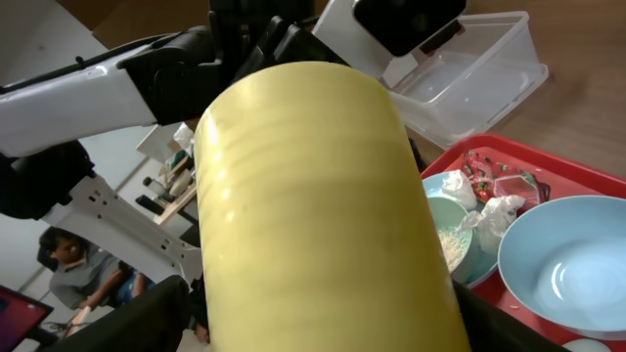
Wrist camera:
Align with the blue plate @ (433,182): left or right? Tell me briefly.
Looks like right.

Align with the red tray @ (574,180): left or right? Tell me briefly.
Looks like right.

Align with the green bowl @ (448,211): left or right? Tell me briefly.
Looks like right.

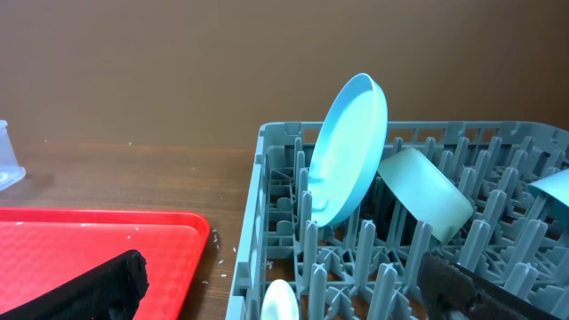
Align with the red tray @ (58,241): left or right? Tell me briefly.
Looks like left.

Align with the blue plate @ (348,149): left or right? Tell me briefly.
Looks like right.

